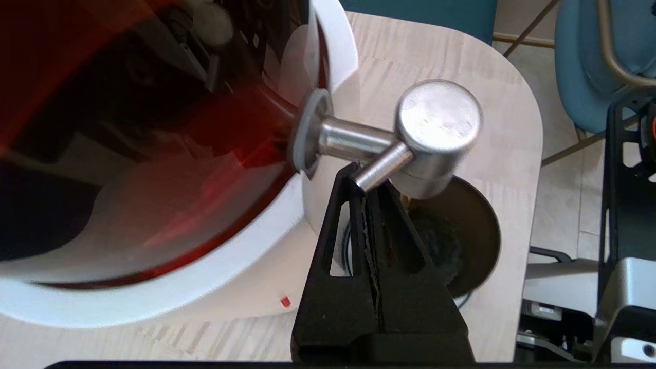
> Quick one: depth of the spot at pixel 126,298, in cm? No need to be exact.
Somewhere near 12 cm.
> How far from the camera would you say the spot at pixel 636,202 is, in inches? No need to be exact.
It's about 15 in away.
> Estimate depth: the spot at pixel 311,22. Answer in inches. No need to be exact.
Depth: 5 in.
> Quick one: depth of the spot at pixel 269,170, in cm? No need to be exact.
Approximately 13 cm.
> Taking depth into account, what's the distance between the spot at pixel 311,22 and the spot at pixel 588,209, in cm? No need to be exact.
approx 124 cm
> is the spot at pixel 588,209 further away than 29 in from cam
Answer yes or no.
yes
